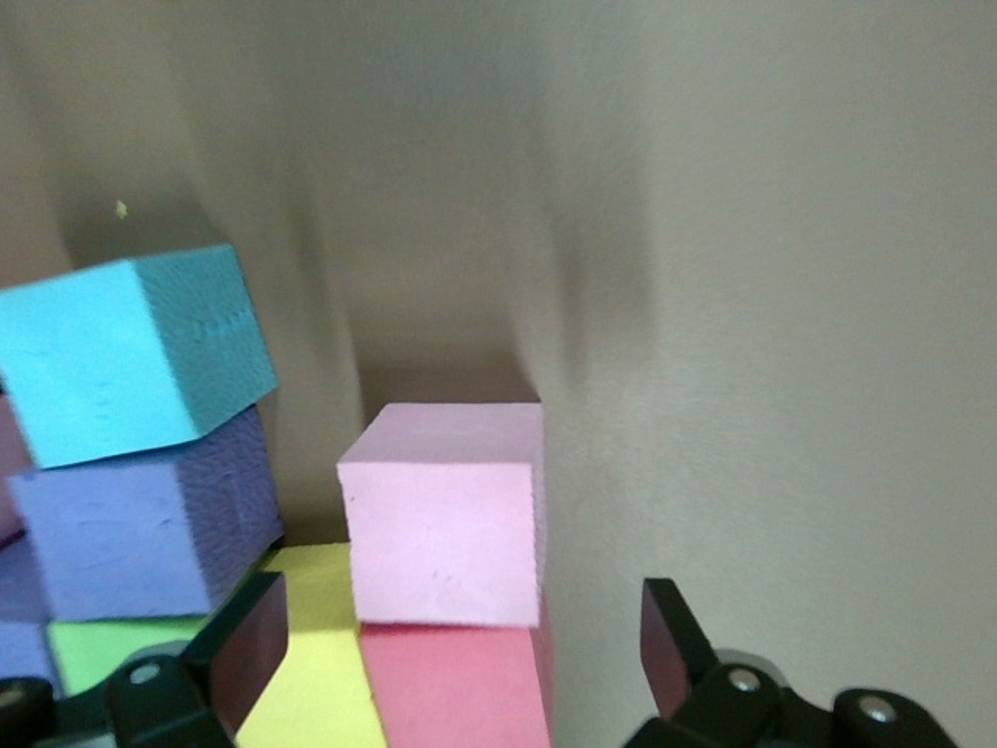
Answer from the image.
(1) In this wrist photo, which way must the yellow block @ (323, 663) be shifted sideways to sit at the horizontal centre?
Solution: Right.
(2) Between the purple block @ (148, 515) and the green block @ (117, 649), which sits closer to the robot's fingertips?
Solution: The purple block.
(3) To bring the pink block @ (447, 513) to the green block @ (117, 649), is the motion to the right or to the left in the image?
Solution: Left.
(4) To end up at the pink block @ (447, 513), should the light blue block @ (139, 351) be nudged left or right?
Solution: Right.
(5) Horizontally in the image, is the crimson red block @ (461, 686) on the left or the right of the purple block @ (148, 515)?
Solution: Right.
